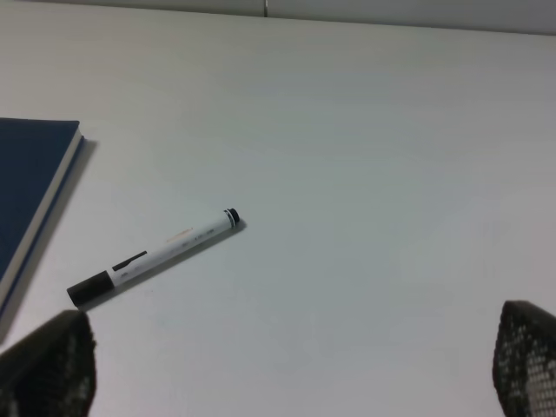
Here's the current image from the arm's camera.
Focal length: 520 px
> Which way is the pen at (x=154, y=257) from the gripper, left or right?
Left
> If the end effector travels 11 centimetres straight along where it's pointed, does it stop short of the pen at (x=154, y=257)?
Yes
